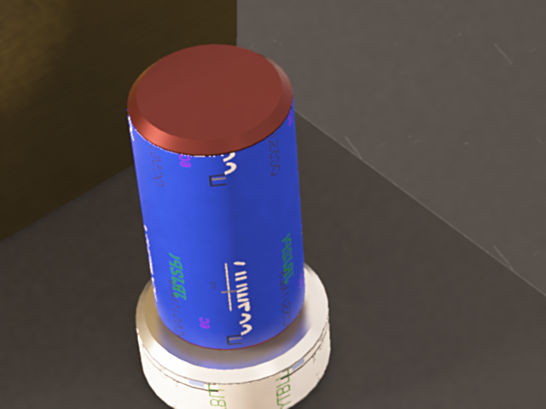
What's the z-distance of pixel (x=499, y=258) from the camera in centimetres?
217.5
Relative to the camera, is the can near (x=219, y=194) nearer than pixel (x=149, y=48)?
Yes
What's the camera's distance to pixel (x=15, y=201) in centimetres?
90.6
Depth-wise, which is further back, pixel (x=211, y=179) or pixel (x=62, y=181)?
pixel (x=62, y=181)
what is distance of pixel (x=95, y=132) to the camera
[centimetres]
91.5
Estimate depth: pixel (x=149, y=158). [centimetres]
74.6
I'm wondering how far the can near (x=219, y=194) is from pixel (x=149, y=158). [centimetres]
3.1
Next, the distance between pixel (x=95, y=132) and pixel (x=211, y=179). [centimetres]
18.7
